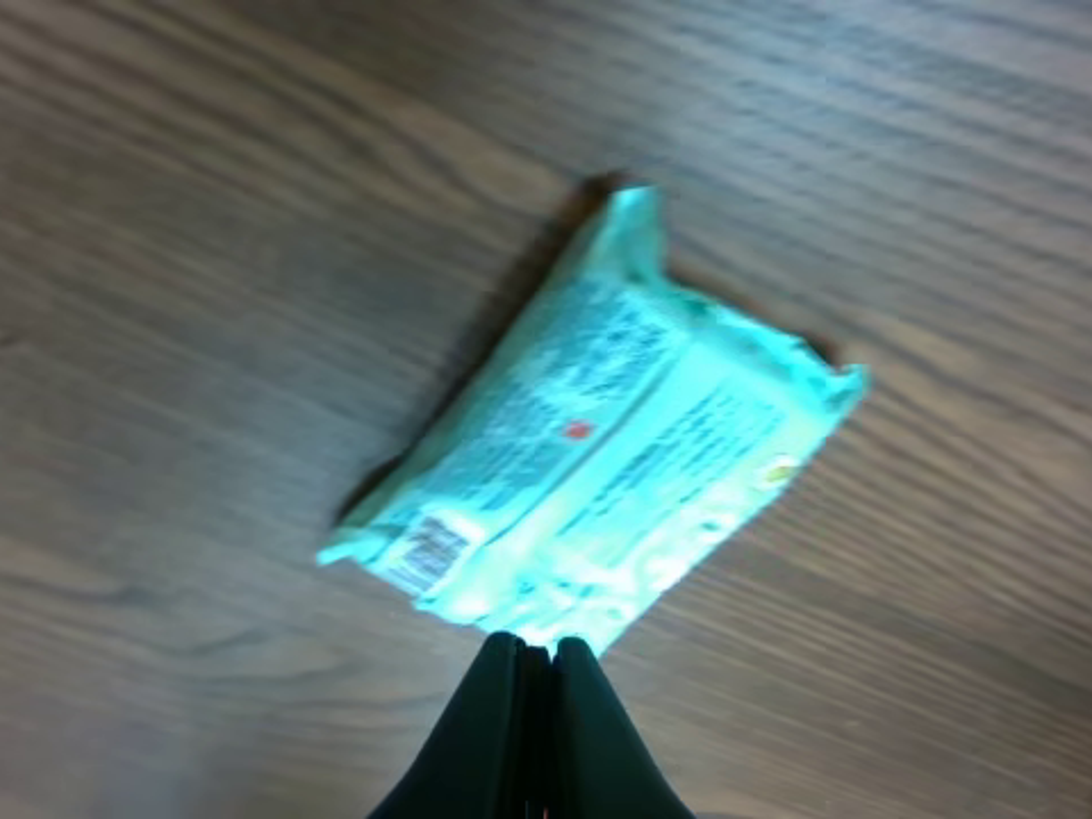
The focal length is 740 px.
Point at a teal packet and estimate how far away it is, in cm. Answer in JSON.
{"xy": [642, 417], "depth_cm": 16.0}
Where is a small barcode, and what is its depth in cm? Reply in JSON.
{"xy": [435, 544], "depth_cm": 18.6}
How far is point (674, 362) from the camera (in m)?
0.151
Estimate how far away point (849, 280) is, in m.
0.174
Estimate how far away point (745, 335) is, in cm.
15.2
